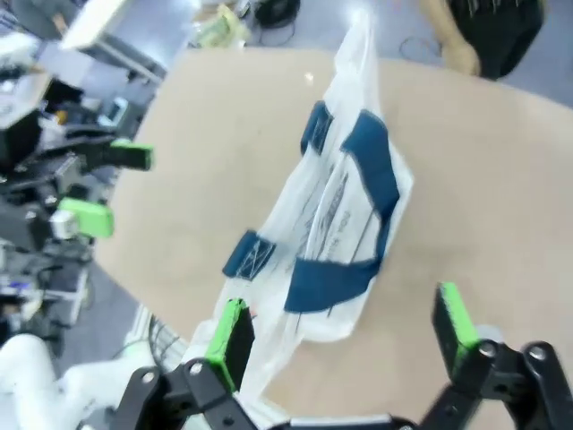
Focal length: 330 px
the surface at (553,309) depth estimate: 30.0 cm
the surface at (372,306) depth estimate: 42.6 cm
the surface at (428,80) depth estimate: 46.8 cm
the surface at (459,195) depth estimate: 40.5 cm
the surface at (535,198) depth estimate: 34.6 cm
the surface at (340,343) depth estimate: 43.3 cm
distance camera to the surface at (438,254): 40.0 cm
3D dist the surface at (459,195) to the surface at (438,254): 8.9 cm
